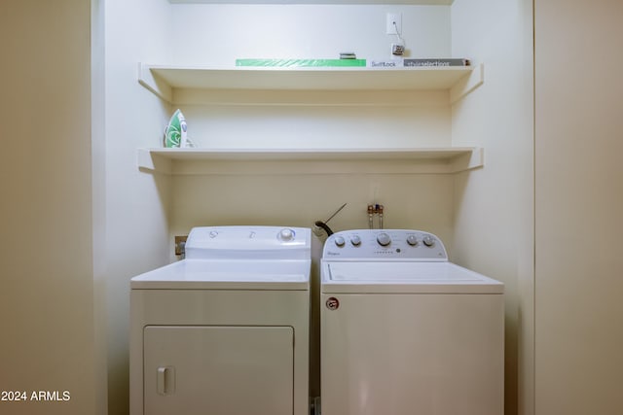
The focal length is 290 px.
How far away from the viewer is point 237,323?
3.35 ft

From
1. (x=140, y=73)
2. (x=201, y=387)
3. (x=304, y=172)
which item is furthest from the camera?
(x=304, y=172)

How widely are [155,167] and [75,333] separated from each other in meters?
0.82

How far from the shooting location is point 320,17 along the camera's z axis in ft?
5.77

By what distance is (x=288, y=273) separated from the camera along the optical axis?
1.25m

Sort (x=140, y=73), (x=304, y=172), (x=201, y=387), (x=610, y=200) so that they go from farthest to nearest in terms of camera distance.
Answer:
(x=304, y=172), (x=140, y=73), (x=201, y=387), (x=610, y=200)

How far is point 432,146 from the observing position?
175 centimetres

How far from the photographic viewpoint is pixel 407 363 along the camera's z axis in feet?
3.19

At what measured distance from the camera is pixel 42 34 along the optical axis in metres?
0.94

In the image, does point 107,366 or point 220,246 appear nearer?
point 107,366

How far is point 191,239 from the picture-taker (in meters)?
1.54

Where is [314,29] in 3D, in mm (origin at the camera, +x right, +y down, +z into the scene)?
(20, -1064, 1756)

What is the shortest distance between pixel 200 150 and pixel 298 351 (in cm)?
101

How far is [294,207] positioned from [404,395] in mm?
1080

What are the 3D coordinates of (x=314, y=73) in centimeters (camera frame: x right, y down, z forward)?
(2, -69, 150)

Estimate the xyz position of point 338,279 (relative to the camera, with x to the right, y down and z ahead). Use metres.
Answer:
(0.10, 0.26, 1.06)

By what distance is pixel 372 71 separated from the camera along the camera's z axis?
58.3 inches

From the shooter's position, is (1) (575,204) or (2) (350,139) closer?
(1) (575,204)

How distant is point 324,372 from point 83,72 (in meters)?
1.26

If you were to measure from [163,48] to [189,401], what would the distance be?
1734mm

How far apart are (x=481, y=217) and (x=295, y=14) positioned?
155 centimetres

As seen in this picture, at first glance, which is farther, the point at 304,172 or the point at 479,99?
the point at 304,172

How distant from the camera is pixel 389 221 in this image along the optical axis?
1.76 metres
